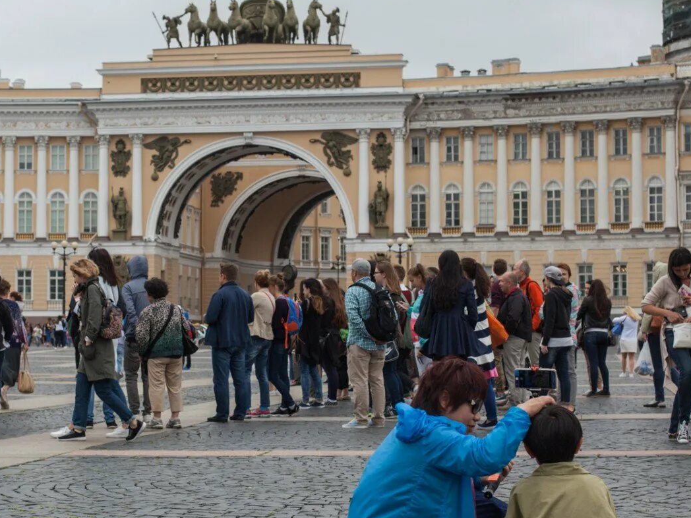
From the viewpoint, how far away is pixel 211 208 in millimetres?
77284

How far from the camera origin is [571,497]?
627 centimetres

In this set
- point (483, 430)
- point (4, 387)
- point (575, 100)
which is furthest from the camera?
point (575, 100)

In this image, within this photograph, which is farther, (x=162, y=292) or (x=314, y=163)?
(x=314, y=163)

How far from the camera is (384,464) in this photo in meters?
6.43

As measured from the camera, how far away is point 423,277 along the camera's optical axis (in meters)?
18.9

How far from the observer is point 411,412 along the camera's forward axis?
6.33 meters

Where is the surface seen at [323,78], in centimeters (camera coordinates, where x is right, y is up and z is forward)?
(-105, 855, 6845)

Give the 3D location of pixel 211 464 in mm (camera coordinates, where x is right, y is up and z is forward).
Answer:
(-1147, -1762, 12306)

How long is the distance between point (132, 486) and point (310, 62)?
5887 cm

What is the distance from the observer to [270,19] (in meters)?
70.0

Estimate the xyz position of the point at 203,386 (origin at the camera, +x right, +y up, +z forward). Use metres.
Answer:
(-2.57, -2.31, 26.10)

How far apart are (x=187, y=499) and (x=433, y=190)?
59333mm

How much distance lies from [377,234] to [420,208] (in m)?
2.65

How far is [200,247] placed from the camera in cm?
7723

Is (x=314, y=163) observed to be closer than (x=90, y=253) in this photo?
No

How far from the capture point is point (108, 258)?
51.6ft

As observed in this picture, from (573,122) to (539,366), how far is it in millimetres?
49160

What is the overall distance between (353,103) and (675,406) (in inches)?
2157

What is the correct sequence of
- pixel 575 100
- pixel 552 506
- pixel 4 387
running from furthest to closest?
pixel 575 100 → pixel 4 387 → pixel 552 506

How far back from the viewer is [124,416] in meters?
14.7

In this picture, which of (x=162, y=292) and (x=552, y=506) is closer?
(x=552, y=506)

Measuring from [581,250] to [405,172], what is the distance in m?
9.02
